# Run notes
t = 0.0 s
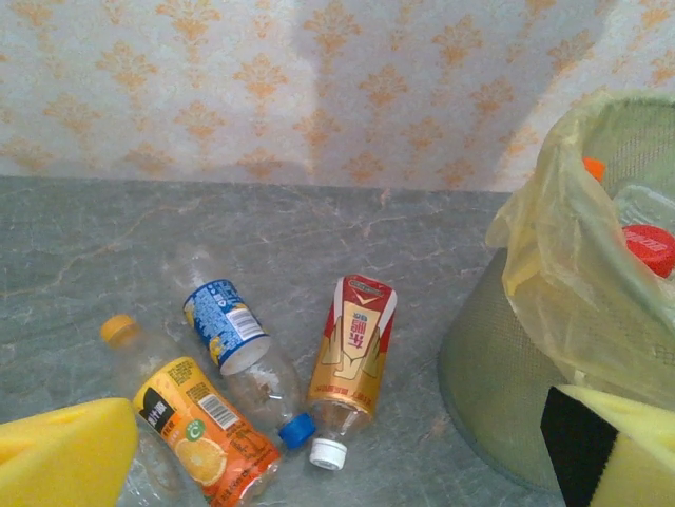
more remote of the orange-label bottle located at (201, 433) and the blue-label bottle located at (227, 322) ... The blue-label bottle
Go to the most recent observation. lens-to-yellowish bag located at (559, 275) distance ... 22 cm
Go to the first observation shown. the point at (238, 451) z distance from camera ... 32 cm
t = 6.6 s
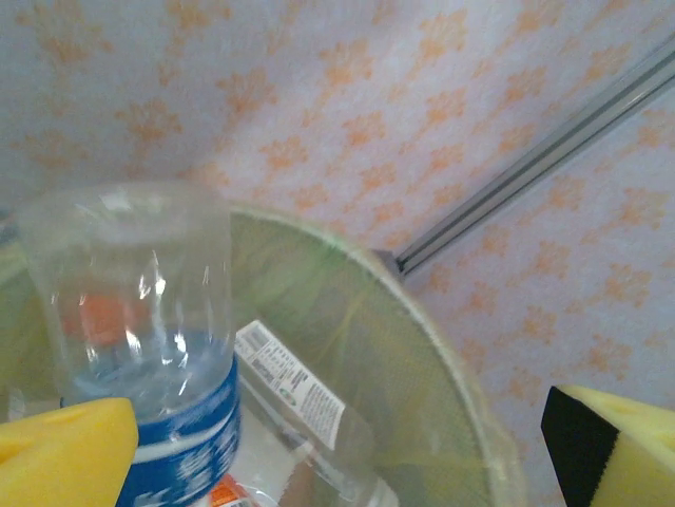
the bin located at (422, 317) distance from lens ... 26 cm
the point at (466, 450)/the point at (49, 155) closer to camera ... The point at (466, 450)
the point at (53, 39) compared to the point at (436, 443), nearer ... The point at (436, 443)
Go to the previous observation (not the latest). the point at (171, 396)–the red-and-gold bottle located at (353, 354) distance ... 16 cm
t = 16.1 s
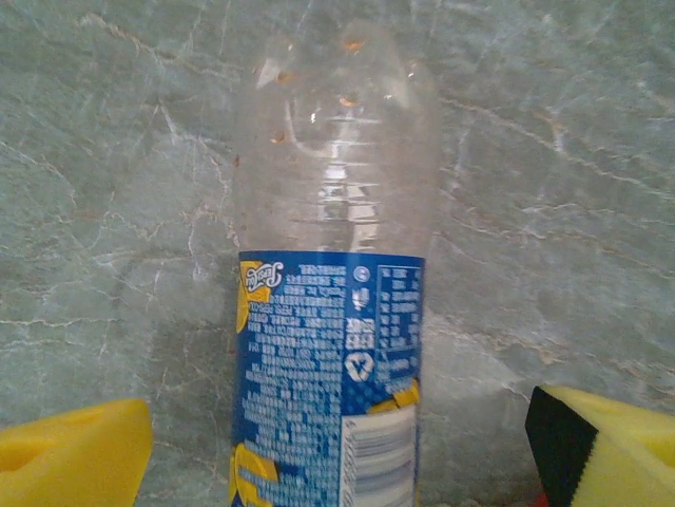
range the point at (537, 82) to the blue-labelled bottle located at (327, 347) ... 16 cm
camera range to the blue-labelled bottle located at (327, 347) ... 10 cm
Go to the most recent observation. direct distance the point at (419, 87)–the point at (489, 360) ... 12 cm
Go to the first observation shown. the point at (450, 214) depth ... 61 cm
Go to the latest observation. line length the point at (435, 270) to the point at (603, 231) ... 8 cm
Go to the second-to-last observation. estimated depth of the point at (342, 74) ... 39 cm
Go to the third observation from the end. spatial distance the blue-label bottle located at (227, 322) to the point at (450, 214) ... 37 cm
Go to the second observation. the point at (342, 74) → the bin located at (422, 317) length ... 25 cm
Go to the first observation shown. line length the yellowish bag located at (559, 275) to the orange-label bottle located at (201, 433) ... 28 cm
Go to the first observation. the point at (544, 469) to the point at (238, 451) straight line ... 26 cm
